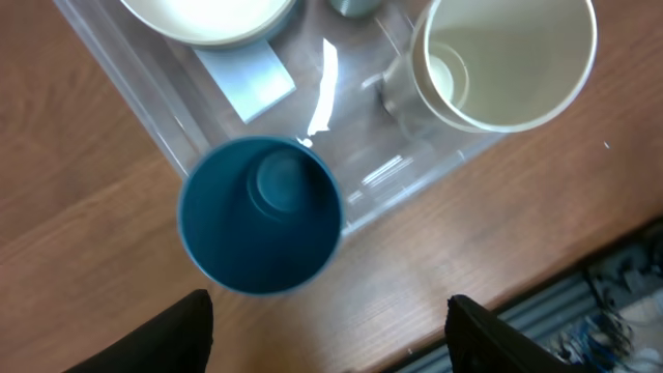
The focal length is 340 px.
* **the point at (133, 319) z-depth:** 40.8 centimeters
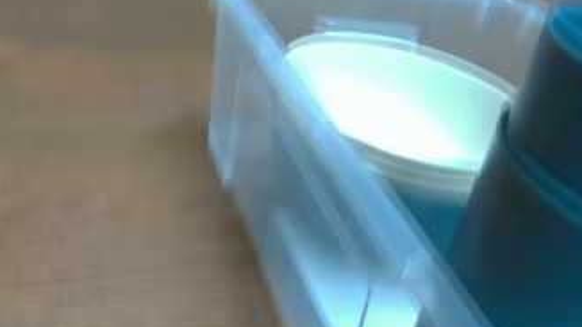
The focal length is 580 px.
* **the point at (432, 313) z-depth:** 16.6 centimeters
